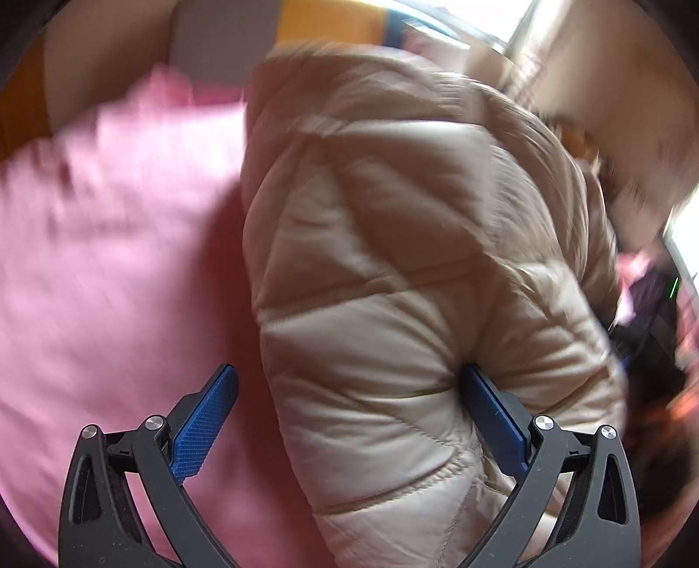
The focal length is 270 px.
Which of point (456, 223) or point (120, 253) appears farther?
point (120, 253)

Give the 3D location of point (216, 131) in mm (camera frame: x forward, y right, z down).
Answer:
(273, -175, -207)

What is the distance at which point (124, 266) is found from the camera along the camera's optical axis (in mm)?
156

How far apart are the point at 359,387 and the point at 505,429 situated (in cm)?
4.9

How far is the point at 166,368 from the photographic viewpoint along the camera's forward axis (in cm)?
13.1

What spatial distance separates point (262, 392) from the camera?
0.468ft

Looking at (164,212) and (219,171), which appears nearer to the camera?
(164,212)

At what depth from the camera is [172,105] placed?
50.6 cm

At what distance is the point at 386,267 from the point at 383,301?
11 mm

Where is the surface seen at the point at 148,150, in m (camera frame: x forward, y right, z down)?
(0.228, -0.251, -0.174)

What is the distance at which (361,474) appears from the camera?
2.79 inches

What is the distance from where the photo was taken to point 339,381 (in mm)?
81

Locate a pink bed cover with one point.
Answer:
(114, 261)

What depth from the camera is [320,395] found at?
0.083 metres

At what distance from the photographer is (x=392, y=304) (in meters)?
0.084

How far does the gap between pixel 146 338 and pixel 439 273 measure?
0.569ft

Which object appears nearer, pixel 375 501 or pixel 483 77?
pixel 375 501

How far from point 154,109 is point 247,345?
73.9 centimetres

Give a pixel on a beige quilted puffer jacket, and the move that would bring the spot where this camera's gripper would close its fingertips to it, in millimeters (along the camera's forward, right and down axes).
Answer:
(393,244), offset (-46, 14, -50)
